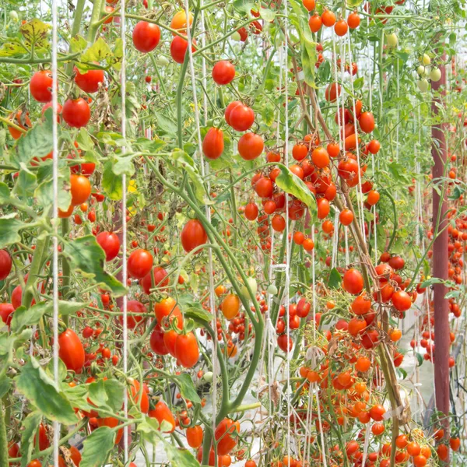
**Question:** The ripening tomato at [71, 350]: how wide?
**Answer:** roughly 25 millimetres

**Question:** Which one is more distant from the lens: the ripening tomato at [71, 350] or the green leaf at [44, 394]?
**Answer:** The ripening tomato lies farther out.

**Question:** I need the length of the ripening tomato at [71, 350].
**Answer:** I'd say 43 millimetres.

**Question:** Okay, and how long is the green leaf at [44, 394]?
**Answer:** Best guess, 62 millimetres.

